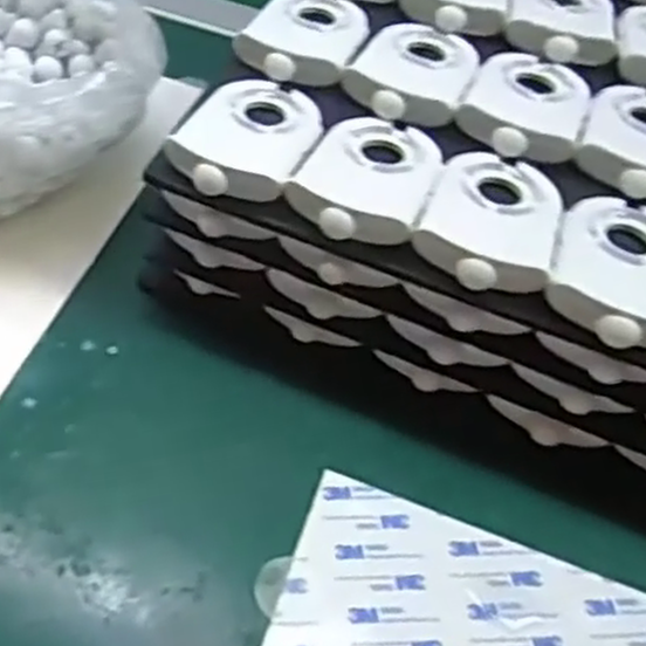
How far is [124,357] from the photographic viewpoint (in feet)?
1.486

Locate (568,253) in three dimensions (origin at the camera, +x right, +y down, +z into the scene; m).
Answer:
(0.106, -0.031, 0.414)

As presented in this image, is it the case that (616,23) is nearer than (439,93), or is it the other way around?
(439,93)

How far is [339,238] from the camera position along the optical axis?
1.309 feet

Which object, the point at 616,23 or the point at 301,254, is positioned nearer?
the point at 301,254

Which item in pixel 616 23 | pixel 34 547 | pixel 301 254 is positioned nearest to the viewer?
pixel 34 547

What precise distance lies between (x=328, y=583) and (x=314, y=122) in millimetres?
215

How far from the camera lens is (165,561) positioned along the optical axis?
39.3cm

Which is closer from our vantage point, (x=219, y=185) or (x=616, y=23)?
(x=219, y=185)

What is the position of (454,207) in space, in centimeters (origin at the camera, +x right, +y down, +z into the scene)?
(5.9, -5.2, 41.8)

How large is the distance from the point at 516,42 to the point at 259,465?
280 mm

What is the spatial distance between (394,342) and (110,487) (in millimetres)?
151

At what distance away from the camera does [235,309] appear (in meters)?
0.481

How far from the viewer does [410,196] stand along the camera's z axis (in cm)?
41.8

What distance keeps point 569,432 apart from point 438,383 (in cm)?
6.2

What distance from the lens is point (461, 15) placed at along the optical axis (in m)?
0.515

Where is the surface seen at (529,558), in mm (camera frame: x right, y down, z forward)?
(89, 103, 423)

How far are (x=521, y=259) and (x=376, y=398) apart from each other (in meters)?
0.109

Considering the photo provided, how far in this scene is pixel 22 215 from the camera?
1.646 ft

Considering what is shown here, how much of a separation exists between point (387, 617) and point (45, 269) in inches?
10.18

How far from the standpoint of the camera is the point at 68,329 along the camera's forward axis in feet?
1.498

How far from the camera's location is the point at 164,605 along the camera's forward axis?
1.253 ft

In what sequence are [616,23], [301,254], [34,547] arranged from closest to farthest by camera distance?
1. [34,547]
2. [301,254]
3. [616,23]
